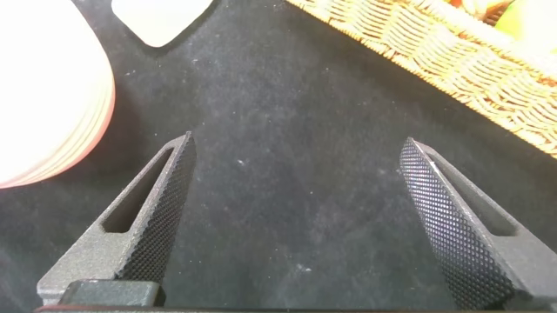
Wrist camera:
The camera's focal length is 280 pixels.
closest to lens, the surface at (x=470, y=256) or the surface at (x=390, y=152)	surface at (x=470, y=256)
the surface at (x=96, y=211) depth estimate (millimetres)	226
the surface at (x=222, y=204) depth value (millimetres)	221
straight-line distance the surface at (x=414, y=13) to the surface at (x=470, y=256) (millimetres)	168
